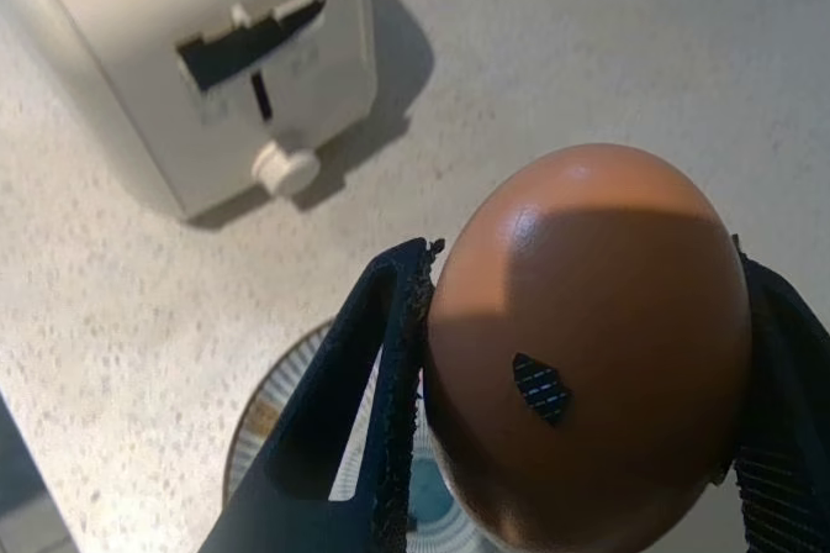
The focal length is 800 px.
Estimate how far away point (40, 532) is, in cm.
36.4
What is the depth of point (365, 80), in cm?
36.0
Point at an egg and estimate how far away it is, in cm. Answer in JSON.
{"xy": [586, 328], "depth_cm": 9.2}
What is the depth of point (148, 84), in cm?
27.9
